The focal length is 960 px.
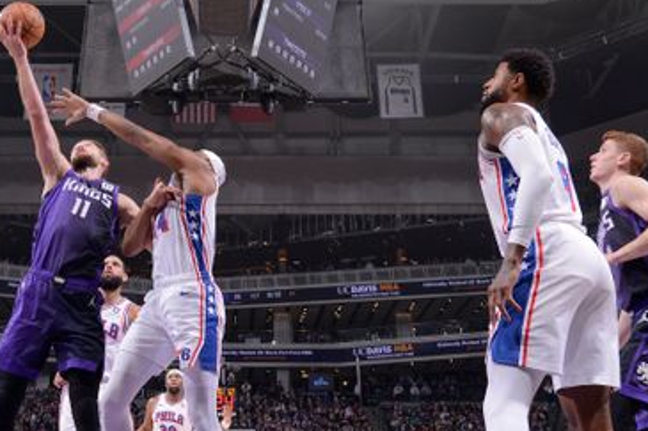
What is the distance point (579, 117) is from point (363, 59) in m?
25.8

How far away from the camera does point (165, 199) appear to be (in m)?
5.20

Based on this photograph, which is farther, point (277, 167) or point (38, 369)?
point (277, 167)

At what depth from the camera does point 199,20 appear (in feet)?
34.3

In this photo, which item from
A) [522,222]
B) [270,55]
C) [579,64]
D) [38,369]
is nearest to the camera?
[522,222]

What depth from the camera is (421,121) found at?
35.2 m

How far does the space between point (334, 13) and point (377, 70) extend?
14.4m

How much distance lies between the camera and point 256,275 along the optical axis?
1476 inches

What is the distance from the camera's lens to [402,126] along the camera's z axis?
114 feet

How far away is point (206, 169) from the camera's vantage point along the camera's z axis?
5457mm

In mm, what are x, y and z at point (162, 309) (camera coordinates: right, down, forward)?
(-914, 531, 5389)

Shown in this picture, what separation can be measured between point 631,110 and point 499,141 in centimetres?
3255

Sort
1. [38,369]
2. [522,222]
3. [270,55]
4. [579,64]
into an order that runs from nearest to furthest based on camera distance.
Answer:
[522,222], [38,369], [270,55], [579,64]

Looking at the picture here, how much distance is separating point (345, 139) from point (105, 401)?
97.8 feet

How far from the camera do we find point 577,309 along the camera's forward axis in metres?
4.08

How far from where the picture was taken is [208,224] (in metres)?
5.56

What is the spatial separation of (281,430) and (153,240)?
2780 centimetres

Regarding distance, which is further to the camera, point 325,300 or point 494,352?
point 325,300

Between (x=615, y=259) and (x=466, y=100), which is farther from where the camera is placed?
(x=466, y=100)

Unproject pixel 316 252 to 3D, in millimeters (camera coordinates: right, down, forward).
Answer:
(-352, 1554, 40878)

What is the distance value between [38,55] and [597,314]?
2487 centimetres

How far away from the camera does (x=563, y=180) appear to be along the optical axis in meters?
4.37

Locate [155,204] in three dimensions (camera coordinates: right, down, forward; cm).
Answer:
(-91, -6, 515)
